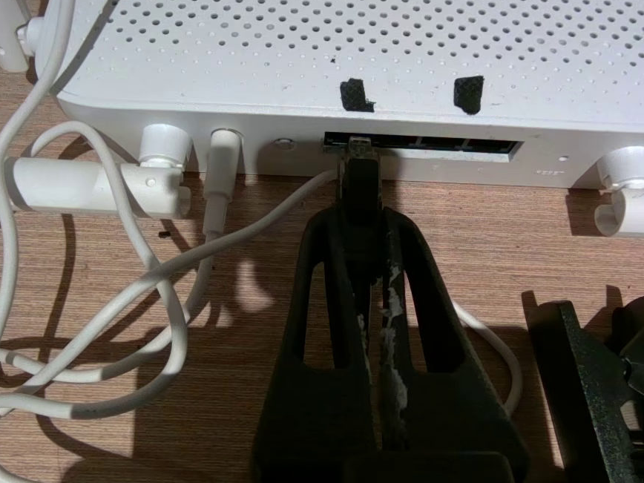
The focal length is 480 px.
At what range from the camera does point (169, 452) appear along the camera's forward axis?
0.421 ft

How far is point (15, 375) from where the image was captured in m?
0.13

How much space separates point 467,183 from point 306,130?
59mm

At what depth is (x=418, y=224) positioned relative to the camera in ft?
0.51

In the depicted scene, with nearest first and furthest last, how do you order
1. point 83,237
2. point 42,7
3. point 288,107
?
1. point 288,107
2. point 83,237
3. point 42,7

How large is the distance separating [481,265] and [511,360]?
0.098ft

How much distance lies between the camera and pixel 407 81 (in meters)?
0.13

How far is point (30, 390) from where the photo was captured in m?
0.12

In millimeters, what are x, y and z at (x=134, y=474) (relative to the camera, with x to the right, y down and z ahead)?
(-50, 62, 127)

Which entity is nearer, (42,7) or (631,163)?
(631,163)

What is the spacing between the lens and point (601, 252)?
0.503 ft

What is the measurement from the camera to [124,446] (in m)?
0.13

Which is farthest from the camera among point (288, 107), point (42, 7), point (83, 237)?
point (42, 7)

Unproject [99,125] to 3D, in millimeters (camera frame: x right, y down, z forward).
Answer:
(-60, -31, 131)

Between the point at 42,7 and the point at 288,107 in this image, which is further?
the point at 42,7

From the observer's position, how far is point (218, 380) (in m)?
0.14

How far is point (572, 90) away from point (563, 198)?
0.137 feet

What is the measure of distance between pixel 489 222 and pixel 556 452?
0.07 m

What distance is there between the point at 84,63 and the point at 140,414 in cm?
9.6

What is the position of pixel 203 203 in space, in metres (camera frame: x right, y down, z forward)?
(-0.037, -0.012, 0.154)

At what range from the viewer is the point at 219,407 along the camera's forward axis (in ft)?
0.44

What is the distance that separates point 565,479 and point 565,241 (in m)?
0.07

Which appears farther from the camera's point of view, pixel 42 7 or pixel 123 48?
pixel 42 7
